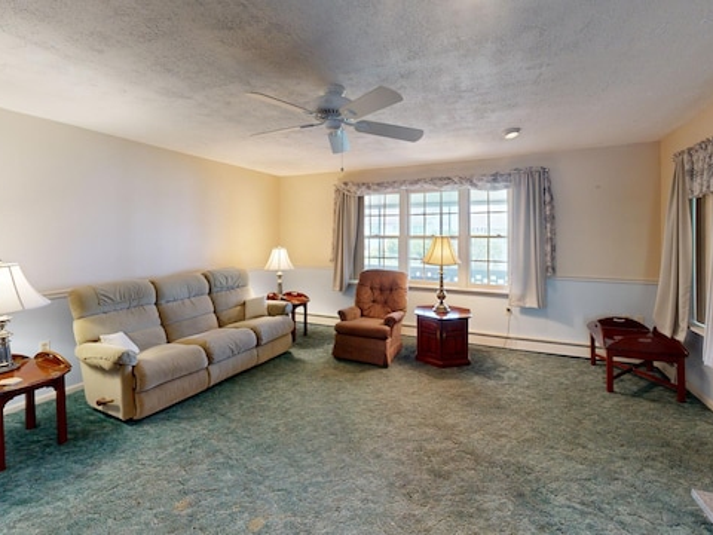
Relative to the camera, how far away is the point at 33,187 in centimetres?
315

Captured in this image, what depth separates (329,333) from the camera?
5.32 m

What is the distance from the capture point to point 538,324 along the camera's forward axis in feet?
14.7

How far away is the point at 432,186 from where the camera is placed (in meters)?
5.00

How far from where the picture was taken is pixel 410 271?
539 centimetres

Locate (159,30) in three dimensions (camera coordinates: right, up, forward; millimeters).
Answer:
(-1011, 1217, 1860)

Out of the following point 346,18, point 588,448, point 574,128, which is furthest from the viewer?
point 574,128

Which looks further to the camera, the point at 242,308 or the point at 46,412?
the point at 242,308

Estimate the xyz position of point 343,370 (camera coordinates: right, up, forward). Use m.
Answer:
(-0.13, -1.10, 3.84)

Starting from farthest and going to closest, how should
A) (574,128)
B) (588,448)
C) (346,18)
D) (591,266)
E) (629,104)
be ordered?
(591,266) > (574,128) > (629,104) > (588,448) > (346,18)

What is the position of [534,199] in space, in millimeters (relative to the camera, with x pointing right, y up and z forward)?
(2171, 824, 4380)

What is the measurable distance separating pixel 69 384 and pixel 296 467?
255 centimetres

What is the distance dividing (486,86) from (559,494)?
2.57 meters

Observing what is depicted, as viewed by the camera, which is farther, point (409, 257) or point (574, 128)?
point (409, 257)

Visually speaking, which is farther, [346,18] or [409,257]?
[409,257]

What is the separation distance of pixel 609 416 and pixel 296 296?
12.7 feet

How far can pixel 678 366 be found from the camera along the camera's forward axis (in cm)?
303

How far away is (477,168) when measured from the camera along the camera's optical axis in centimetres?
476

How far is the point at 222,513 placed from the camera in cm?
185

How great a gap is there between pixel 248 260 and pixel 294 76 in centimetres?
362

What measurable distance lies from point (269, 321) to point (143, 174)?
2136mm

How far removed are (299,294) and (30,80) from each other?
11.9 ft

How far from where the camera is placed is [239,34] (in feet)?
6.19
